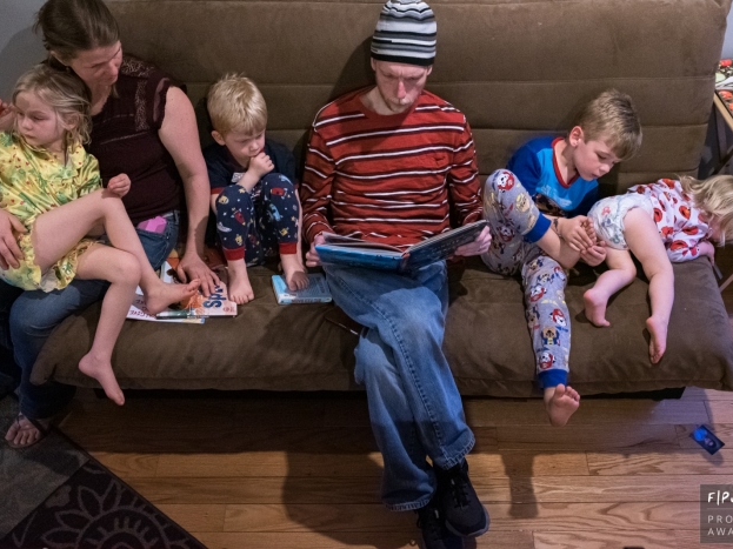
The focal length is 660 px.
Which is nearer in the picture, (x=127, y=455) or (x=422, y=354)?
(x=422, y=354)

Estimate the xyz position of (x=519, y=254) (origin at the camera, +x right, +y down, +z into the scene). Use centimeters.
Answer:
(42, -6, 184)

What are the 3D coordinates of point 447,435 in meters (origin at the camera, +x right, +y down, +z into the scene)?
(0.19, 0.38, 1.56)

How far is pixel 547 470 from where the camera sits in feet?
5.99

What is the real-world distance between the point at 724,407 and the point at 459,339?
900 mm

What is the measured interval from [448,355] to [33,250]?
1046 mm

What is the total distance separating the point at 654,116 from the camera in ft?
6.14

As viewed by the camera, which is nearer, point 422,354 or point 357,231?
point 422,354

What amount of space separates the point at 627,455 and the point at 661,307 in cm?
47

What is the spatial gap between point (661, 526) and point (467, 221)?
3.11 ft

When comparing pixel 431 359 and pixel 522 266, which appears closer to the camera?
pixel 431 359

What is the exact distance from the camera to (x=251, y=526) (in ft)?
5.69

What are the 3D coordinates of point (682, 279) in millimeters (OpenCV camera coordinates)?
(858, 13, 1794)

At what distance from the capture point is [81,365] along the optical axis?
5.32 ft

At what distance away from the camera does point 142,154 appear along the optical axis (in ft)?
5.85

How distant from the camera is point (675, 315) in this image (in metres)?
1.69

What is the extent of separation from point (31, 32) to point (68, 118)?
65 cm

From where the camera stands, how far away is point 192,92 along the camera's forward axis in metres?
1.86

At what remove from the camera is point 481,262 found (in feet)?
6.35

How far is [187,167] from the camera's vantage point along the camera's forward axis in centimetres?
179

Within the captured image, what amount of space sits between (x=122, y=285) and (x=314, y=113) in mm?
707
